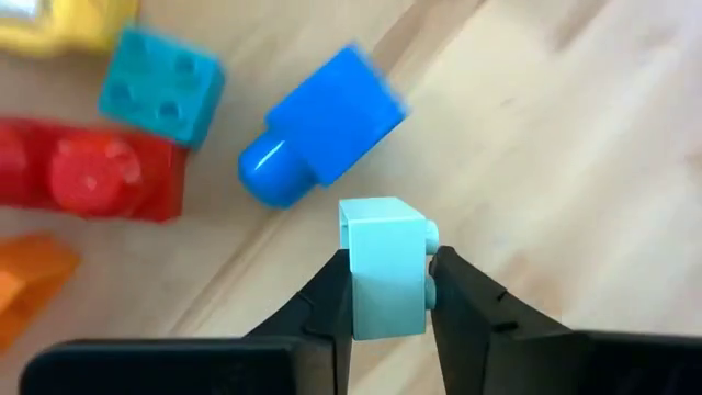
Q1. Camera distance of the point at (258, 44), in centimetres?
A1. about 14.3 centimetres

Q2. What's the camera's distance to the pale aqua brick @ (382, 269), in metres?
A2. about 0.089 metres

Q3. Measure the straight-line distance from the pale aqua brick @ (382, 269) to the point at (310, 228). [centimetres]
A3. about 6.9 centimetres

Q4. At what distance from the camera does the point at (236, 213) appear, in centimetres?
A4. about 14.8 centimetres

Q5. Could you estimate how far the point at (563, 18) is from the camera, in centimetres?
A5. about 16.1 centimetres

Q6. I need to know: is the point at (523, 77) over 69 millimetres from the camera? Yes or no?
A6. yes

